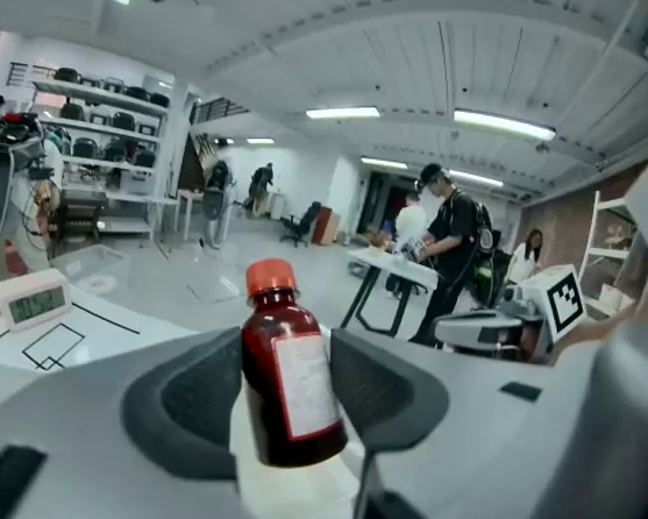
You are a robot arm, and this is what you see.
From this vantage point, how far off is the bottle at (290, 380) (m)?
Looks like 0.10m.
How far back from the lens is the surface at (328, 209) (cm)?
Roughly 459cm.
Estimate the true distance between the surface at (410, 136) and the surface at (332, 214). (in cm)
It's about 237cm.
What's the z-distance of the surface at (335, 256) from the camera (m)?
Roughly 4.34m.
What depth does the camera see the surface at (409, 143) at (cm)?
404cm.
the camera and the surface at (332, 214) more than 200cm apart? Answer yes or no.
Yes.
